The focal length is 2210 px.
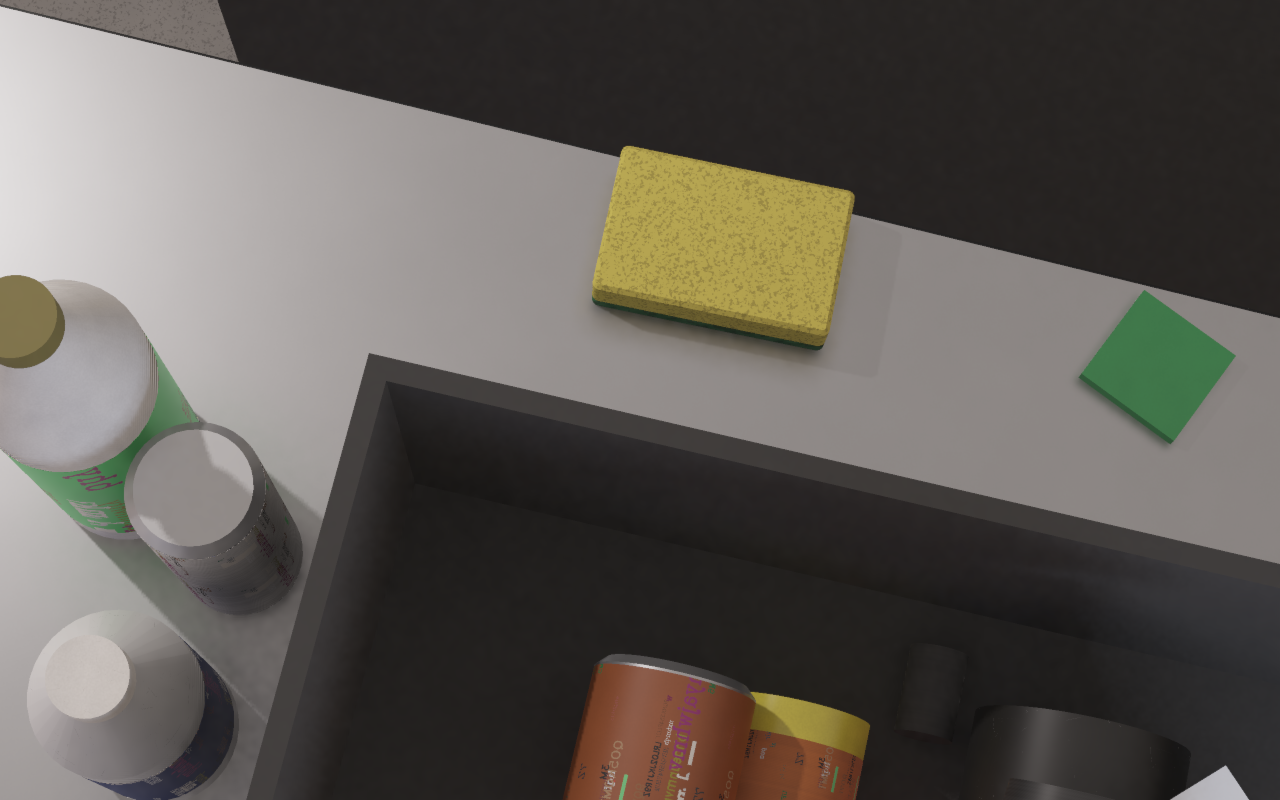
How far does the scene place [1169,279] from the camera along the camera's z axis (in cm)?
174.2

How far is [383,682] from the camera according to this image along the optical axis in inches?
37.07

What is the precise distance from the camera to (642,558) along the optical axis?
0.960m

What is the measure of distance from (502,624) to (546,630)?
19 millimetres

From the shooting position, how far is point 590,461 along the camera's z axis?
2.792ft

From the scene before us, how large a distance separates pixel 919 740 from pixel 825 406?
153mm

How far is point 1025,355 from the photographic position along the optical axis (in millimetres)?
993

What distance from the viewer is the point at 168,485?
82.7 centimetres

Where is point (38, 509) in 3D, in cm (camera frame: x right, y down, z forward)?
(-26.1, 4.8, 95.9)

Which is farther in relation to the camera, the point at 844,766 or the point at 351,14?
the point at 351,14

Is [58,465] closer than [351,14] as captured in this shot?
Yes

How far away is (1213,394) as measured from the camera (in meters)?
0.991

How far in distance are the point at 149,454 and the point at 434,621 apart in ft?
0.559

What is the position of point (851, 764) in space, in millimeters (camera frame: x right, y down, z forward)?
(85, 147, 891)

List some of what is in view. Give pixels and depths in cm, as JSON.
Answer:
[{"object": "can", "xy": [214, 517], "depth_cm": 82.5}, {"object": "sponge", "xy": [723, 248], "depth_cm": 97.4}]

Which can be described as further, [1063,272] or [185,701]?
[1063,272]

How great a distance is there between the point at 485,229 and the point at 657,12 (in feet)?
1.791

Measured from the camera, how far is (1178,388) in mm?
985
